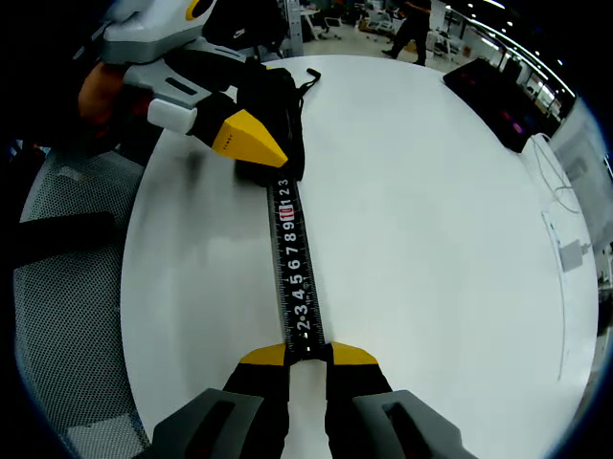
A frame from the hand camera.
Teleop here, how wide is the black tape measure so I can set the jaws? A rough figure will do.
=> 22 mm
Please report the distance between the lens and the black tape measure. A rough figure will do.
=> 114 mm
